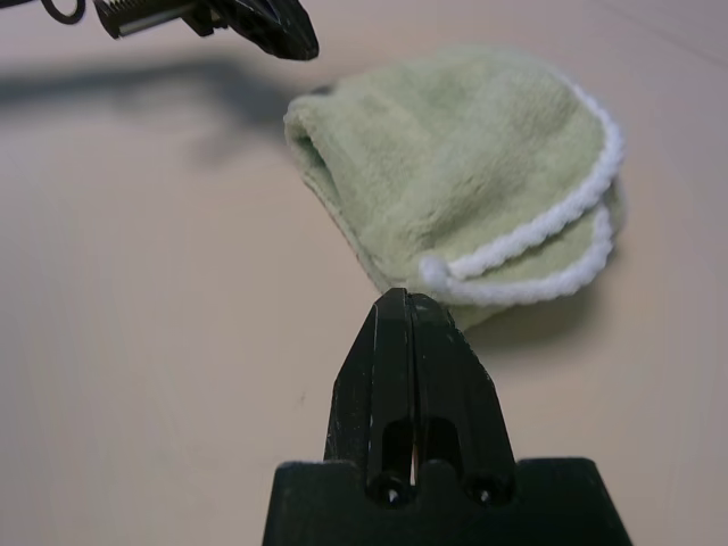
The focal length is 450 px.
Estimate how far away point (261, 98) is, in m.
0.301
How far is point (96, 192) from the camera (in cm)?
24.2
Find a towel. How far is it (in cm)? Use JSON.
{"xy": [455, 181], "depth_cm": 18.7}
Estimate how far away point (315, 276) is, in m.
0.214
